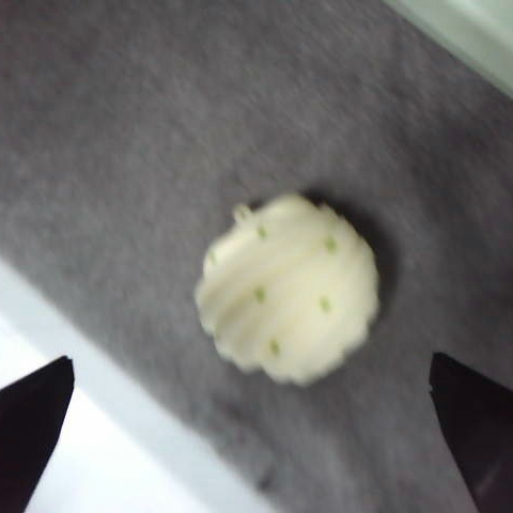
<question>Could you tell me the width of the bun @ x=288, y=286 in centimetres?</question>
<answer>5.6</answer>
<question>Camera distance of the bun @ x=288, y=286 in centimetres?</question>
<answer>14.4</answer>
